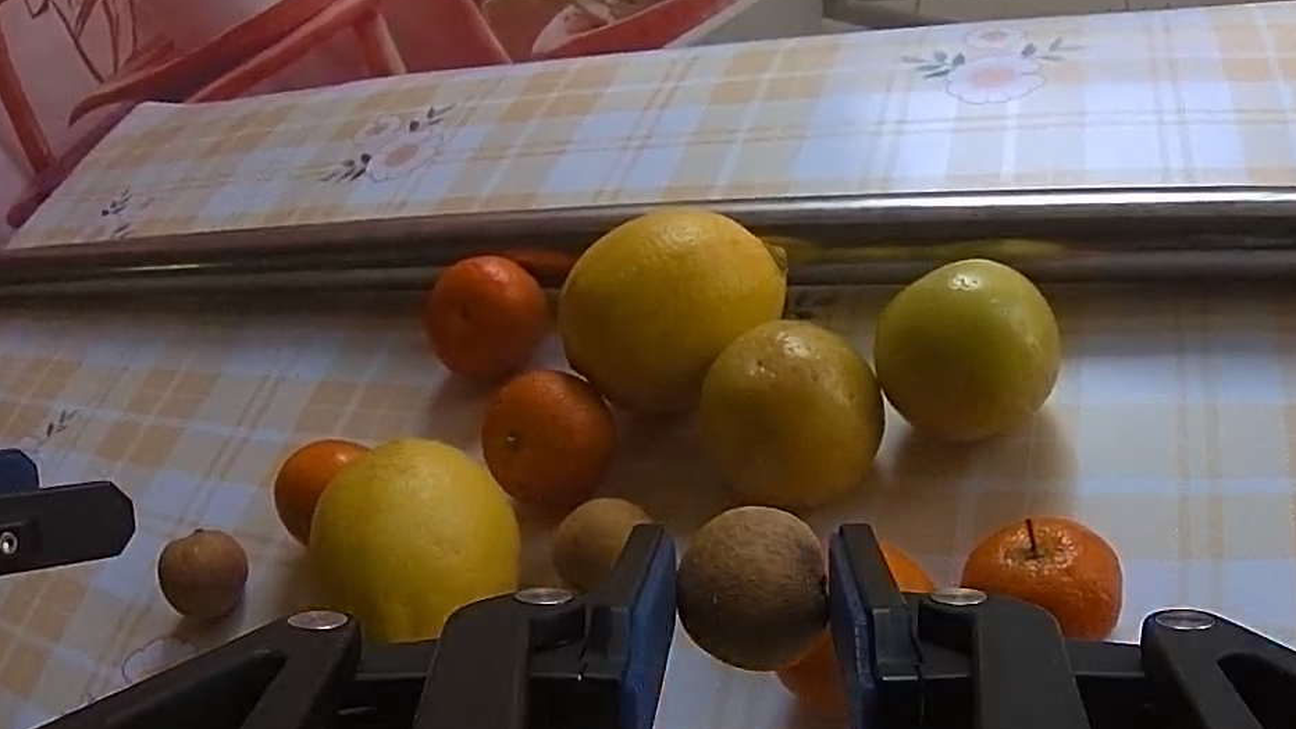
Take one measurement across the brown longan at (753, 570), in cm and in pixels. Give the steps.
True span: about 2.2 cm
Endpoints: (753, 507), (753, 671)
Span in the image = 671 - 507 = 164 px
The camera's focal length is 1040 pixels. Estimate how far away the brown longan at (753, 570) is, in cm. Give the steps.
Distance = focal length * true span / span in the image = 1040 * 2.2 / 164 = 14.0 cm
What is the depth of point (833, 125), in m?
0.395
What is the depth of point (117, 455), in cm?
35.5
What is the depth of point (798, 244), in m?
0.314
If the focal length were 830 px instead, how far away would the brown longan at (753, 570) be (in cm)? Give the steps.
Distance = focal length * true span / span in the image = 830 * 2.2 / 164 = 11.1 cm
